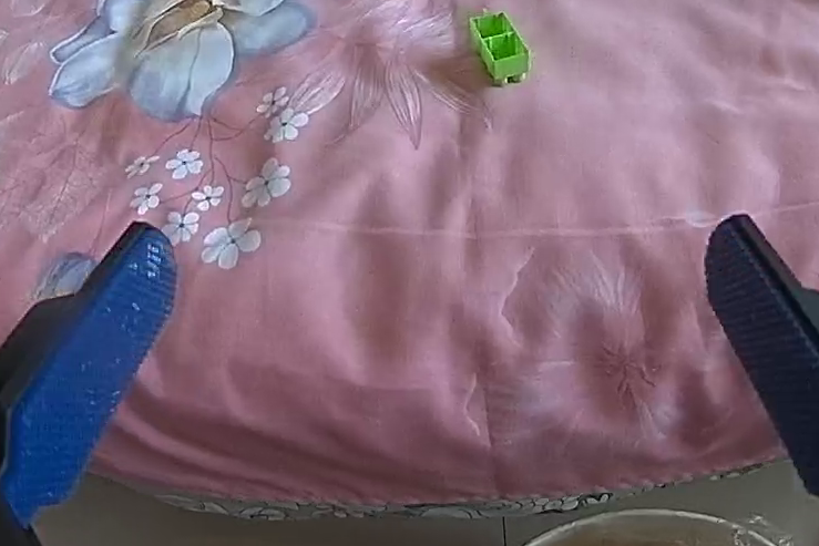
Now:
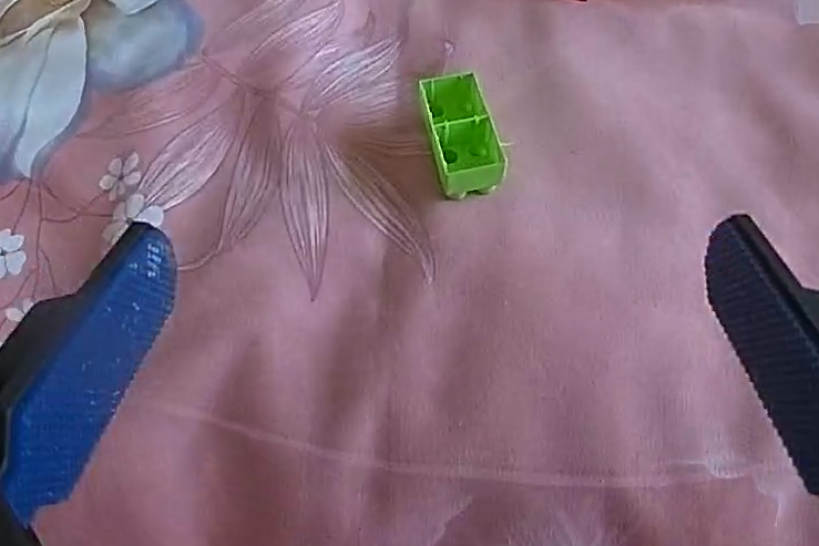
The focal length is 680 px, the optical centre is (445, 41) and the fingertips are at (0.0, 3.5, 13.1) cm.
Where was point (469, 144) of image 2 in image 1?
[507, 48]
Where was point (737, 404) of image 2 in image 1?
[701, 181]
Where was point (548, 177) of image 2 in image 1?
[557, 68]
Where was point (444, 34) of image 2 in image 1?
[481, 4]
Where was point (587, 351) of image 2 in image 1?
[595, 154]
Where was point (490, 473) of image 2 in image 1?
[542, 231]
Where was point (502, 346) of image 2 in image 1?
[541, 157]
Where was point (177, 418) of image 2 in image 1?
[328, 230]
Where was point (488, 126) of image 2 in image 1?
[517, 39]
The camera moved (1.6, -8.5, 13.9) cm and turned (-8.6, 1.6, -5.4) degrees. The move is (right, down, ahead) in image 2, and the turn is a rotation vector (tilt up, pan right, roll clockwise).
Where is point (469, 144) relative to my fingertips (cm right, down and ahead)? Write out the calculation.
In image 1: (507, 48)
Lens distortion: small
Corrected for the turn = (507, 48) rotated by (8.6, -1.6, 5.4) degrees = (492, -49)
Shift in y = -49 - 144 = -193 px
Pixels from centre = -49 - 41 = -90 px
Depth = (focal length · move down - pixels from centre · move ahead) / shift = (680 · (-8.5) - (-90) · 13.9) / (-193) = (-5780 - (-1251)) / (-193) = -4529 / (-193) = 23.5 cm
Right of the camera = (x - centre x) · depth / focal length = (469 - 445) · 23.5 / 680 = 0.8 cm
Down from the camera = (y - centre y) · depth / focal length = (144 - 41) · 23.5 / 680 = 3.6 cm
From the fingertips = (right, down, depth) - fingertips = (0.8, 3.6, 23.5) - (0.0, 3.5, 13.1) = (0.8, 0.1, 10.4) cm
Would the fingertips close on that exact spot? no
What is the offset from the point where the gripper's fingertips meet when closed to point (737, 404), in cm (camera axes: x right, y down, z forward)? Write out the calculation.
In image 1: (701, 181)
Lens distortion: too large to triangulate
Estimated depth ≈ 18.2 cm
Right of the camera ≈ 9.4 cm
Down from the camera ≈ 11.7 cm
From the fingertips = (right, down, depth) - fingertips = (9.4, 11.7, 18.2) - (0.0, 3.5, 13.1) = (9.4, 8.2, 5.1) cm
Would the fingertips close on that exact spot? no
